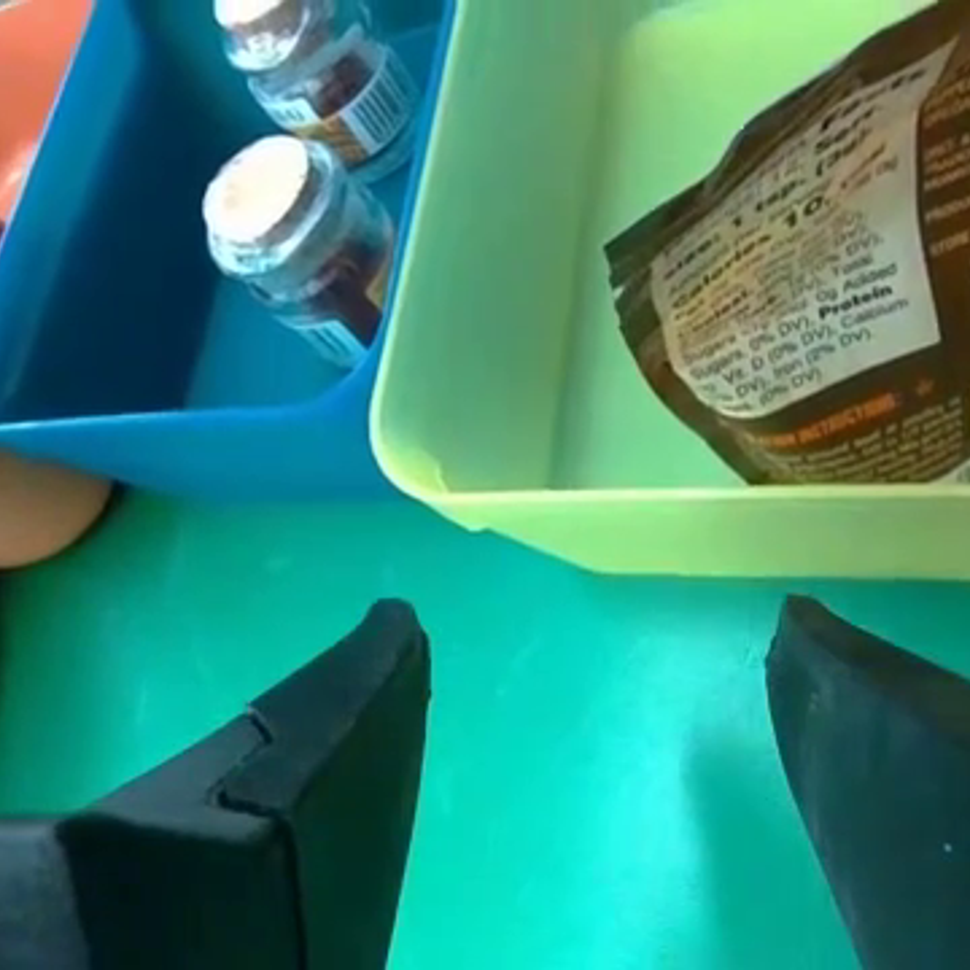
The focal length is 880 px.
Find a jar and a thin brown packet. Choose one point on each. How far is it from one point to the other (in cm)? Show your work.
Jar: pixel (300, 227), depth: about 21.4 cm
Thin brown packet: pixel (833, 281), depth: about 14.6 cm
Gap across the image: about 11.0 cm
Depth gap = 21.4 - 14.6 = 6.8 cm
Straight-line distance = sqrt(gap across the image^2 + depth gap^2) = sqrt(11.0^2 + 6.8^2) = 12.9 cm
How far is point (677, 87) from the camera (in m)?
0.268
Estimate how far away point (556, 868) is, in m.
0.201
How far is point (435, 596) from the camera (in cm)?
24.0
